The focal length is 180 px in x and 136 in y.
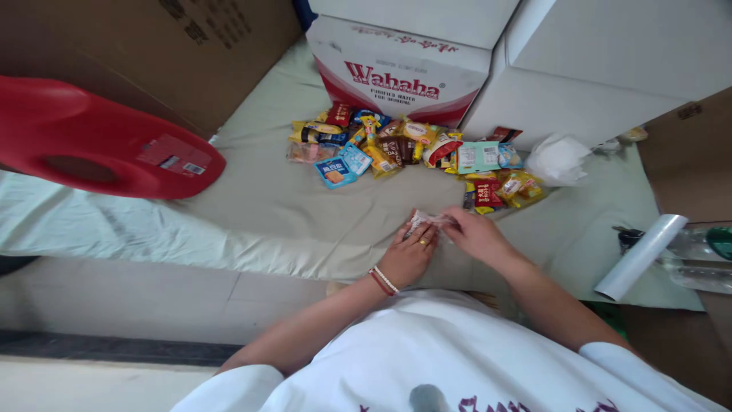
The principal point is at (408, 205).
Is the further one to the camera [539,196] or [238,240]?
[539,196]

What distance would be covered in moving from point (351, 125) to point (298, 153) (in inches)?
6.49

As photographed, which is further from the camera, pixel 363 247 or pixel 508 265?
pixel 363 247

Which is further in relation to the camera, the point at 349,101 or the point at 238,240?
the point at 349,101

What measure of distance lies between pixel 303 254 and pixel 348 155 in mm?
299

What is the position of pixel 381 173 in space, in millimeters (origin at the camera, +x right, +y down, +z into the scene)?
(-63, -100, 422)

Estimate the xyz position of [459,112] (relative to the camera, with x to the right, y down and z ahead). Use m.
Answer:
(0.119, -0.290, 0.425)

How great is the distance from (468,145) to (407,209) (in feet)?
0.830

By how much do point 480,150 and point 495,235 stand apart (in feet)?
0.960

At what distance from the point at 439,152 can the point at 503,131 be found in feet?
0.574

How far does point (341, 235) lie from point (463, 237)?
25.1cm

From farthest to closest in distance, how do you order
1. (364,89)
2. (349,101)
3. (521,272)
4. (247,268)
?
1. (349,101)
2. (364,89)
3. (247,268)
4. (521,272)

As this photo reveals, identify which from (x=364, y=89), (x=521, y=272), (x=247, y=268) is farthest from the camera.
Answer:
(x=364, y=89)

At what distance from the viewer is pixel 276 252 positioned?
0.362 m

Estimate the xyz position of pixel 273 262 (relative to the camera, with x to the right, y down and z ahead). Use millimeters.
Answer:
(-267, 148, 357)

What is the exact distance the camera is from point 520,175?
0.435 meters

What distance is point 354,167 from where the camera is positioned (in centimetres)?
42.9

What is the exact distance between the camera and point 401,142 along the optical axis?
43.1cm

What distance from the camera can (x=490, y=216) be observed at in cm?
43.0

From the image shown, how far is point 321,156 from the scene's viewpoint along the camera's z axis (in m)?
0.435

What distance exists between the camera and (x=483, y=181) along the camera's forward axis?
1.457 ft

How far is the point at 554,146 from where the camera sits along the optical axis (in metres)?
0.434

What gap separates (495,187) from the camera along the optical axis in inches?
16.64
